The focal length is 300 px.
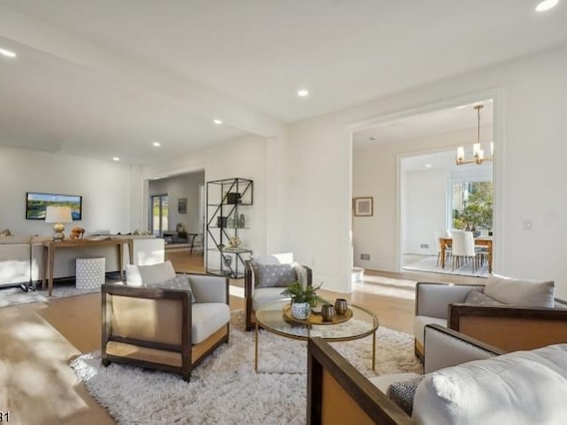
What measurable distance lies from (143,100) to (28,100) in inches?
65.9

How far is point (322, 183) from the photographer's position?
503cm

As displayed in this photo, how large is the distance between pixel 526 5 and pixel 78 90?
5.02 m

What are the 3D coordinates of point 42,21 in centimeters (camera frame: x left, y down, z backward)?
(211, -167, -255)

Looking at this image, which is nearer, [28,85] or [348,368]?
[348,368]

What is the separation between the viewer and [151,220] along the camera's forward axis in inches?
514

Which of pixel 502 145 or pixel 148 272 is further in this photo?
pixel 502 145

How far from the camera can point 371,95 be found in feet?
14.0

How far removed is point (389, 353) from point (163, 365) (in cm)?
182

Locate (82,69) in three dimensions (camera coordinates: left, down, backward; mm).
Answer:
(2026, -1441, -2948)

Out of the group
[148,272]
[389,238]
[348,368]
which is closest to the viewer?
[348,368]

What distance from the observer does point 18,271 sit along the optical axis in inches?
175

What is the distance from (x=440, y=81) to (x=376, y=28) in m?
1.55

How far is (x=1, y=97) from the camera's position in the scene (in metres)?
4.19

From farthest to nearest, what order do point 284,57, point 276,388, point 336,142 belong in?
1. point 336,142
2. point 284,57
3. point 276,388

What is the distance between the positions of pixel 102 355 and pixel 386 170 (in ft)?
20.5

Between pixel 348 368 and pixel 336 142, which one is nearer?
pixel 348 368

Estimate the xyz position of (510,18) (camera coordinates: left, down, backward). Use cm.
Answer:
(-198, -169, -264)

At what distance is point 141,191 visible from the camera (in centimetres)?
944

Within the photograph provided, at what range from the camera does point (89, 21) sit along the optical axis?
2.60 m

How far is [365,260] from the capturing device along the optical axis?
23.3 ft

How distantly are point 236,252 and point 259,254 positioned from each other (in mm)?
471

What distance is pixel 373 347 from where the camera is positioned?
2.26m
